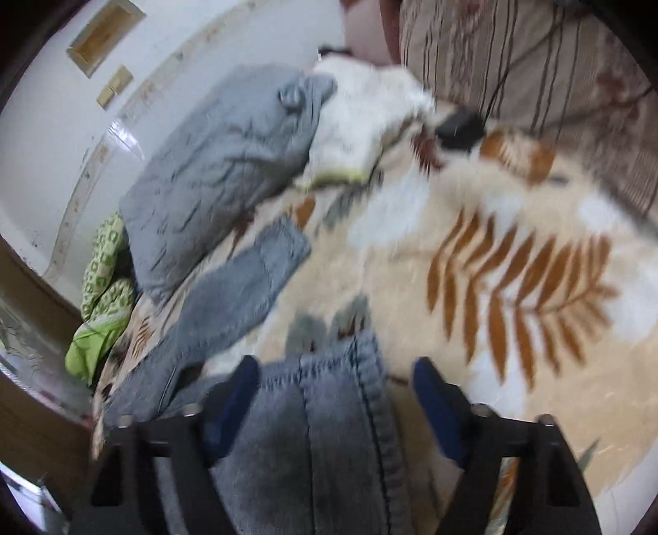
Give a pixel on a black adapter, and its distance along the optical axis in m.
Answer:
(460,127), 0.232 m

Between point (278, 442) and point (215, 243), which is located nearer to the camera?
point (278, 442)

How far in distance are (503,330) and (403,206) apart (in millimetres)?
166

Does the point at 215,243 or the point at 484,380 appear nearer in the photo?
the point at 484,380

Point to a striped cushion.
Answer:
(534, 74)

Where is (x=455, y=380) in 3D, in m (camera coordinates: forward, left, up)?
(0.137, -0.076, -0.055)

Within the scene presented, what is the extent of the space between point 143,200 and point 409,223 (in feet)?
2.158

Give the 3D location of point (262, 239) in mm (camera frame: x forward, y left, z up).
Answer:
(385, 112, 81)

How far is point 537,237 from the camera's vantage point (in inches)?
5.37

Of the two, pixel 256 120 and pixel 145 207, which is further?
pixel 145 207

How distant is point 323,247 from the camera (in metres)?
0.266

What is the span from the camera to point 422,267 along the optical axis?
0.642ft

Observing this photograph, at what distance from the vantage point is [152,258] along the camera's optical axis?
1.539ft

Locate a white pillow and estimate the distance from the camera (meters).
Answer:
(362, 136), 0.303 meters

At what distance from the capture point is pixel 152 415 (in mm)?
254

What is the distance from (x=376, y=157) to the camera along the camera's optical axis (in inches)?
12.25

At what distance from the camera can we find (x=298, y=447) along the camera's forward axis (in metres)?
0.143

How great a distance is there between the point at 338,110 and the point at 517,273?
348 millimetres

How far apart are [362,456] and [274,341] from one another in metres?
0.128

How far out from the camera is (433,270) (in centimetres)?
18.8
